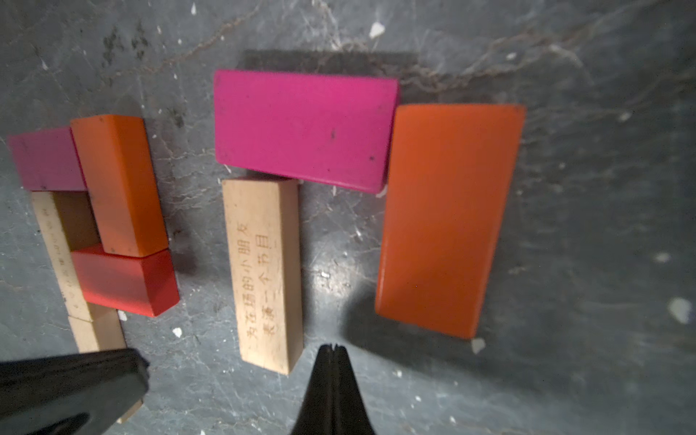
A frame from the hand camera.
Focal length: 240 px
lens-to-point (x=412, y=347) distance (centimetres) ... 9.7
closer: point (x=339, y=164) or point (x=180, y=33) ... point (x=339, y=164)
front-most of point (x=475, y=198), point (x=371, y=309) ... point (x=475, y=198)
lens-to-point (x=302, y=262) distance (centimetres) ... 10.4
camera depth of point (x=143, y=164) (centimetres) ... 11.5
